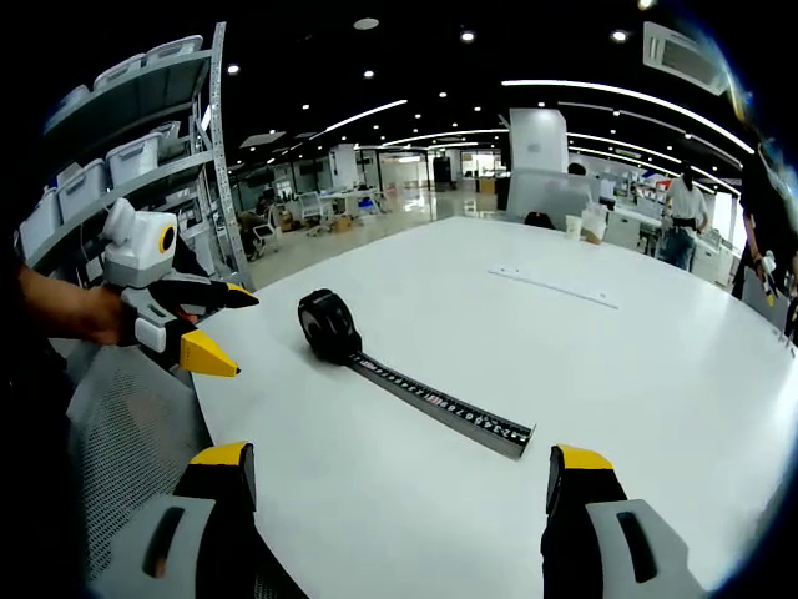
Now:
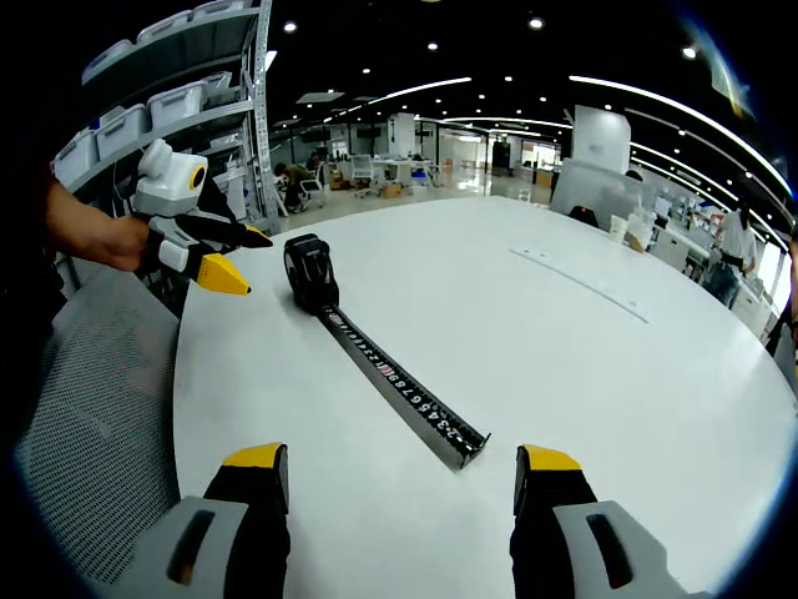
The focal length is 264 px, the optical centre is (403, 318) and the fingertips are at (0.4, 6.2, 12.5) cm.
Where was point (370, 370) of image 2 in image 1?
[421, 403]
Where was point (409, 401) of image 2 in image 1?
[465, 419]
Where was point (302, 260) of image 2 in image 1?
[326, 316]
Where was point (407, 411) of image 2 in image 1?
[464, 427]
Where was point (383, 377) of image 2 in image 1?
[435, 406]
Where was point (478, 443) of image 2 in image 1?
[528, 434]
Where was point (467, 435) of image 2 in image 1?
[518, 431]
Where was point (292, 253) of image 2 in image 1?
[313, 311]
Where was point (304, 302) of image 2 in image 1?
[330, 355]
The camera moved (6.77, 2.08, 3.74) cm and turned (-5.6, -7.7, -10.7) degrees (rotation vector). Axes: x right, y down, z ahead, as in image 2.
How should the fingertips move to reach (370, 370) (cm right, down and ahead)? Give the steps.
In image 1: (421, 403)
Lens distortion: small
With the camera's turn undone = (421, 403) rotated by (5.6, 7.7, 10.7) degrees = (442, 382)
Disparity in x = 442 − 370 = 72 px
Pixels from centre = 442 − 403 = 39 px
Depth = (focal length × move right − pixels from centre × move ahead) / disparity = (264 × 6.77 − 39 × 3.74) / 72 = (1787.28 − 145.86) / 72 = 1641.42 / 72 = 22.8 cm
Right of the camera = (x − centre x) × depth / focal length = (370 − 403) × 22.8 / 264 = -2.9 cm
Down from the camera = (y − centre y) × depth / focal length = (370 − 318) × 22.8 / 264 = 4.5 cm
From the fingertips = (right, down, depth) − fingertips = (-2.9, 4.5, 22.8) − (0.4, 6.2, 12.5) = (-3.3, -1.7, 10.3) cm
Is that point where the fingertips would close? no
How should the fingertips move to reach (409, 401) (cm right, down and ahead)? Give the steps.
In image 1: (465, 419)
Lens distortion: small
With the camera's turn undone = (465, 419) rotated by (5.6, 7.7, 10.7) degrees = (483, 406)
Disparity in x = 483 − 409 = 74 px
Pixels from centre = 483 − 403 = 80 px
Depth = (focal length × move right − pixels from centre × move ahead) / disparity = (264 × 6.77 − 80 × 3.74) / 74 = (1787.28 − 299.2) / 74 = 1488.08 / 74 = 20.1 cm
Right of the camera ≈ 0.5 cm
Down from the camera ≈ 6.5 cm
From the fingertips = (right, down, depth) − fingertips = (0.5, 6.5, 20.1) − (0.4, 6.2, 12.5) = (0.1, 0.3, 7.6) cm
Is that point where the fingertips would close? no
